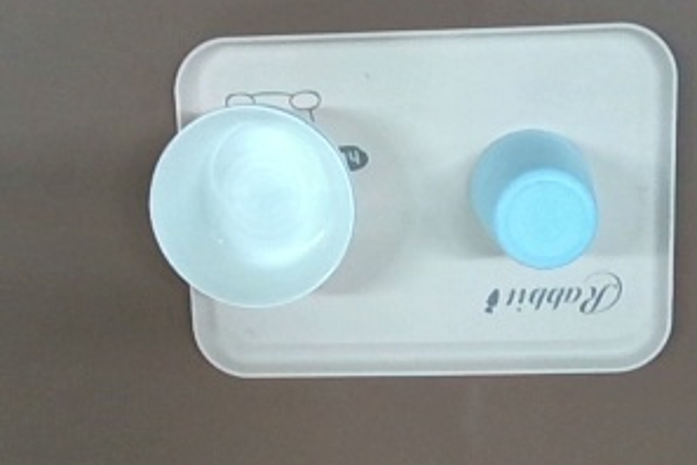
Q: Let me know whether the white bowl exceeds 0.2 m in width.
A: no
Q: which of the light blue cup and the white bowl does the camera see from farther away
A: white bowl
